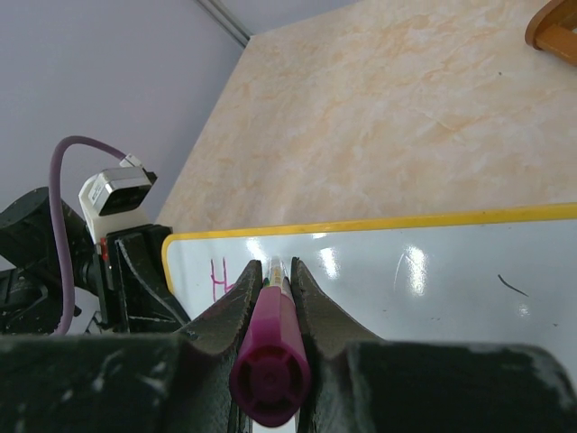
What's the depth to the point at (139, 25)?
72.1 cm

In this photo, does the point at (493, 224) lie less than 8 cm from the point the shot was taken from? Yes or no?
no

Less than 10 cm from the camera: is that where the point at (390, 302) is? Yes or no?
no

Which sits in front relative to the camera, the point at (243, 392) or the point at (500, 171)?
the point at (243, 392)

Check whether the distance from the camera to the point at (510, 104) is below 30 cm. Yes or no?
no

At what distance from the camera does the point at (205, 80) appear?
83.6 cm

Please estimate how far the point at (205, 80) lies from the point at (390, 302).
79.2 cm

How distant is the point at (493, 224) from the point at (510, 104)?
27.8 cm

